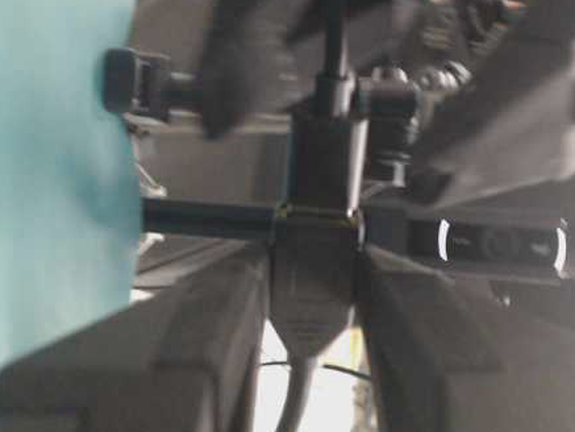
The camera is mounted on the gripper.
measured depth of the point at [53, 206] ... 42.1 centimeters.
measured depth of the point at [459, 216] ... 43.2 centimeters.
measured depth of the point at [15, 183] ... 39.1 centimeters.
